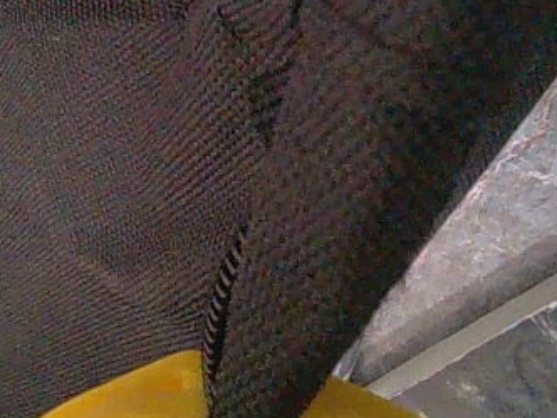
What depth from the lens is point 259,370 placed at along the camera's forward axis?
0.07 meters

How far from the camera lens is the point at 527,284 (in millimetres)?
186

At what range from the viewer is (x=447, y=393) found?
0.20 m

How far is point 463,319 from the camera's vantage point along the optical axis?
8.05 inches

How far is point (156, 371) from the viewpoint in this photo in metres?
0.08

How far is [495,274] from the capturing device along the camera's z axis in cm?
19.0

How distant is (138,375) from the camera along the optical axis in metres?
0.08

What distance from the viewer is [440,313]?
20.9cm

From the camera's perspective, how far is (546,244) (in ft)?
0.58
